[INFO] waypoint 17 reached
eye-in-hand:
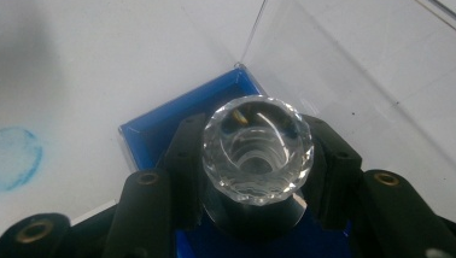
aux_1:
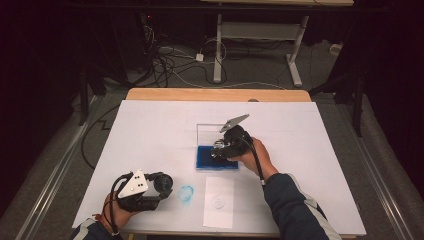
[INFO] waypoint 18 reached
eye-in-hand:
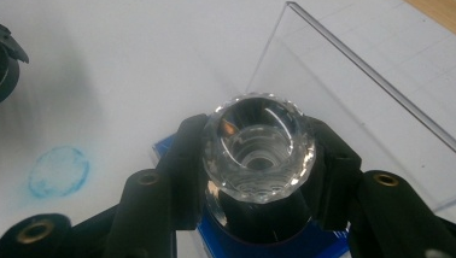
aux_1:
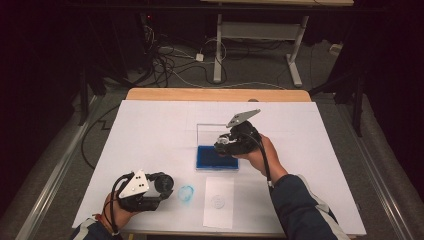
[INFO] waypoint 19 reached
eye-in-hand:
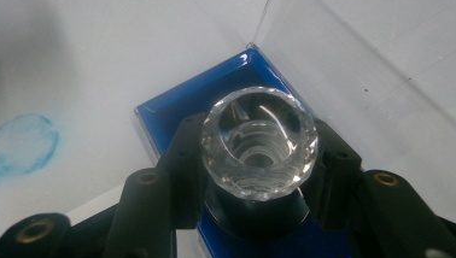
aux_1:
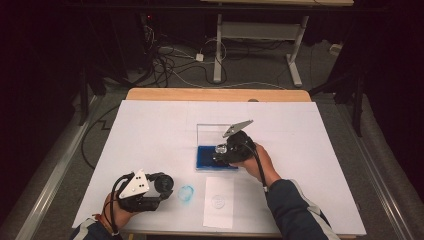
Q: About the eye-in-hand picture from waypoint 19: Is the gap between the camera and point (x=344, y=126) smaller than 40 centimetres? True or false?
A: true
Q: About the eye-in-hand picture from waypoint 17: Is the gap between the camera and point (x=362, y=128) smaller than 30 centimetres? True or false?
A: true
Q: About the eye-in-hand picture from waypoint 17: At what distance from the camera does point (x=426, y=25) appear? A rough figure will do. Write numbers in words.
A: nineteen centimetres
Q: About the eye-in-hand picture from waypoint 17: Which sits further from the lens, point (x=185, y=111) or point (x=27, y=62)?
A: point (x=27, y=62)
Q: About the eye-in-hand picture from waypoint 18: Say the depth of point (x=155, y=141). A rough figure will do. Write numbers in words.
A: twenty-two centimetres
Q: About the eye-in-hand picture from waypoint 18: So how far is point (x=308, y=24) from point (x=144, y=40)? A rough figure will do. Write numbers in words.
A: eighteen centimetres
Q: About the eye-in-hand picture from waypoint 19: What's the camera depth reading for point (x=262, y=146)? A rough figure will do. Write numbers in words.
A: ten centimetres
